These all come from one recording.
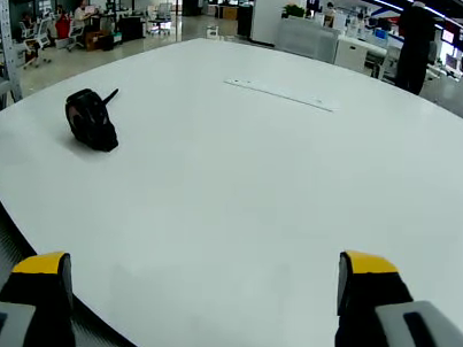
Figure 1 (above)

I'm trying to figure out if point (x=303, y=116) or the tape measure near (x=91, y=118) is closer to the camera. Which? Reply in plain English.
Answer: It's the tape measure near (x=91, y=118).
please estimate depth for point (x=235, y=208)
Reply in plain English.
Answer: The camera is 29.2 centimeters from point (x=235, y=208).
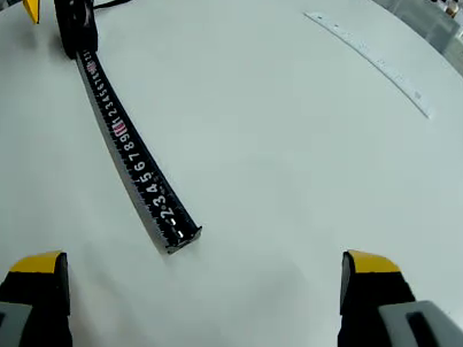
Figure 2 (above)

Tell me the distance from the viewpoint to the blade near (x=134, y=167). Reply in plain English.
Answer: The camera is 16.0 centimeters from the blade near (x=134, y=167).
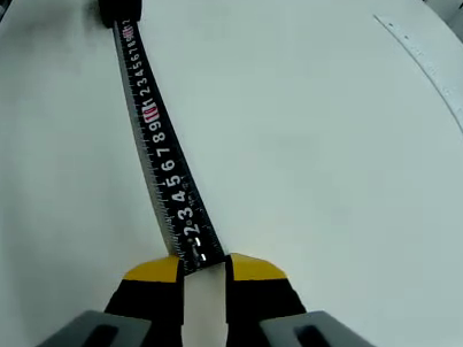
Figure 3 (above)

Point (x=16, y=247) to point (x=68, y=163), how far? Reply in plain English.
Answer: 7.3 centimeters
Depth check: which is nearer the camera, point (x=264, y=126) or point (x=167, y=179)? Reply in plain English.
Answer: Point (x=167, y=179) is closest.
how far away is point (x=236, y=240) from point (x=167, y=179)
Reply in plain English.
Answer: roughly 5.5 centimeters
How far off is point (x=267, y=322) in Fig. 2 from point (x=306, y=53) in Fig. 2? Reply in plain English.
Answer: About 31.4 centimeters, straight-line.
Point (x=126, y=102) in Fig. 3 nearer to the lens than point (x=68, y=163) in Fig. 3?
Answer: no
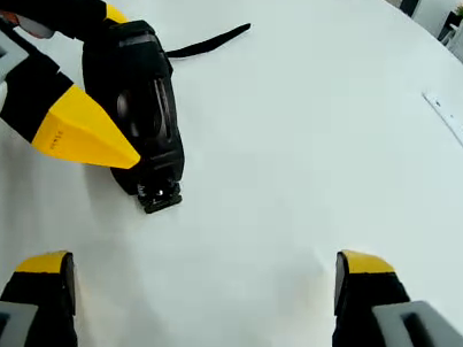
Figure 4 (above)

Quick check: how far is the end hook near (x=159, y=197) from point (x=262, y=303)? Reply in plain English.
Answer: My estimate is 8.7 centimeters.
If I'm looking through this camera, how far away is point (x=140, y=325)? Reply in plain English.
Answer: Its depth is about 11.0 centimeters.
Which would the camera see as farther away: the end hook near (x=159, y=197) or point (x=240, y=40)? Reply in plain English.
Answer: My answer is point (x=240, y=40).
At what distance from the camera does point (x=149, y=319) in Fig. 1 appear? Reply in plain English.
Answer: It's 17.7 centimeters away.
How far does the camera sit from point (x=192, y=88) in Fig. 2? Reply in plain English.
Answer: 22.2 centimeters.
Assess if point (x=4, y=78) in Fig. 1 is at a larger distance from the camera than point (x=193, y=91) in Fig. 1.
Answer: yes
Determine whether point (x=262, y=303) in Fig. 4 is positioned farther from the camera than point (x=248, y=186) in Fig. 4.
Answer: no
